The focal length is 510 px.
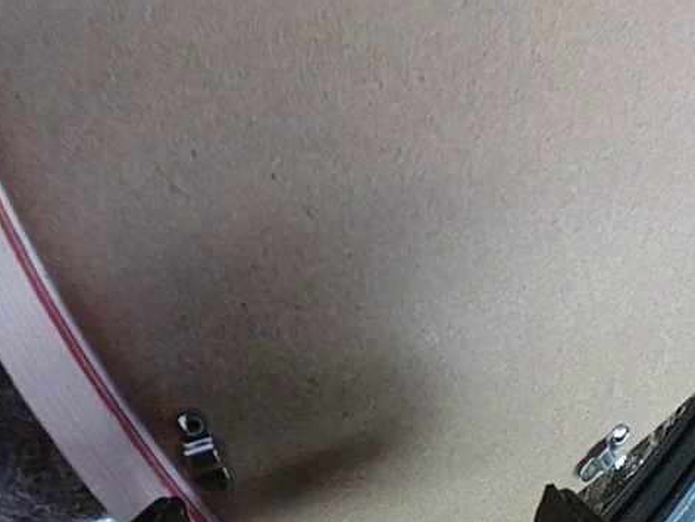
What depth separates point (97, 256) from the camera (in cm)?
11.0

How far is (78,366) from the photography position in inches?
4.23

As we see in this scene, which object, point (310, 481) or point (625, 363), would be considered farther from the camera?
point (625, 363)

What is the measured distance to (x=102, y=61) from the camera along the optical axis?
0.358 ft

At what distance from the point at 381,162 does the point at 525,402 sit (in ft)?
0.285

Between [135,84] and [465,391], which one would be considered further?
[465,391]

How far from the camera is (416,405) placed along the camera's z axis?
138mm

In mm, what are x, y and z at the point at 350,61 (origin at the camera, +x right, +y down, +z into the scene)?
(1, -54, 129)

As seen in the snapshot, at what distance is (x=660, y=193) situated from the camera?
0.163 metres

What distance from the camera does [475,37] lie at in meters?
0.140

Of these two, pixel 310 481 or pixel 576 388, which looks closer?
pixel 310 481

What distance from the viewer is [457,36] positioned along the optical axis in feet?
0.453

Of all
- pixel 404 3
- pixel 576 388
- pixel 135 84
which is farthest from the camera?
pixel 576 388

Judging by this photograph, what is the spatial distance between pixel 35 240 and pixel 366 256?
84 millimetres

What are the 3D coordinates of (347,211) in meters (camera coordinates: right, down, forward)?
(0.000, -0.013, 0.130)

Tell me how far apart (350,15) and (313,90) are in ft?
0.083

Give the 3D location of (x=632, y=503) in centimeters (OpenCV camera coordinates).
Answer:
(14.4, 12.3, 20.7)

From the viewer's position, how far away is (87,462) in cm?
10.8

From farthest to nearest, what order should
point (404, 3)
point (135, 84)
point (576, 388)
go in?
point (576, 388), point (404, 3), point (135, 84)

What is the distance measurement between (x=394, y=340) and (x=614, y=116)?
111 mm

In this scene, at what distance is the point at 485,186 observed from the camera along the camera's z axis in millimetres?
142

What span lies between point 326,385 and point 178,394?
38mm

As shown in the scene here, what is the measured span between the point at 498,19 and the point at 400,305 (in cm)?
9.4
